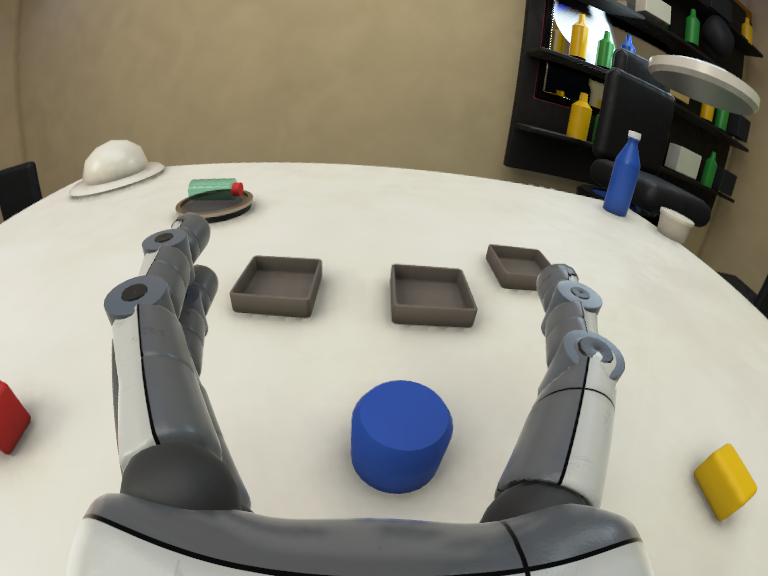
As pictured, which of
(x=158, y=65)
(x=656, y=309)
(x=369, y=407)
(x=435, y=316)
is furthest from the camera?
(x=158, y=65)

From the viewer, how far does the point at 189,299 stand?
4.16 inches

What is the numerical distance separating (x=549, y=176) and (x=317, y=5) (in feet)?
5.952

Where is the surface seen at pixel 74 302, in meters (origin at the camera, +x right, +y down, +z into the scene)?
(-0.330, 0.015, 0.258)

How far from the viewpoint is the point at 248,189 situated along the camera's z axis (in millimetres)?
584

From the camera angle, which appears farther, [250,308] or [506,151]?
[506,151]

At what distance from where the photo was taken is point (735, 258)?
182.8 cm

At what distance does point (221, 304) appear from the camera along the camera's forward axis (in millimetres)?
287

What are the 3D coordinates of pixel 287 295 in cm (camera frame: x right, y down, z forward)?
(-8.8, 0.7, 30.3)

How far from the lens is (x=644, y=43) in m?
1.309

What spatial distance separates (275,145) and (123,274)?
1867 millimetres

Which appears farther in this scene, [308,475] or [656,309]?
[656,309]

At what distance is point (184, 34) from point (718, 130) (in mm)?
3636

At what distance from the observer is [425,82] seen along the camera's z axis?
1730 millimetres

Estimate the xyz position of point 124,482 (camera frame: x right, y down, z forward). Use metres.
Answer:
(-0.036, 0.027, 0.032)

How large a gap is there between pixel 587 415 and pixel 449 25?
215.4 cm

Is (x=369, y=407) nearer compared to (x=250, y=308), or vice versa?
(x=369, y=407)

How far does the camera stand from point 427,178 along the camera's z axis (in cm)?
73.5

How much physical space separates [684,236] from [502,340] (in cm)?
74.1

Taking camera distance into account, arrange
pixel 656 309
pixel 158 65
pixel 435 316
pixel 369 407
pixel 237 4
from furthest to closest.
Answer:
pixel 158 65
pixel 237 4
pixel 656 309
pixel 435 316
pixel 369 407

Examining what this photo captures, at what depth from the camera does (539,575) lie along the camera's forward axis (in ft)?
0.079

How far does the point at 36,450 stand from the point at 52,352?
10.8 centimetres

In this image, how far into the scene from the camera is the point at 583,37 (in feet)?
4.025
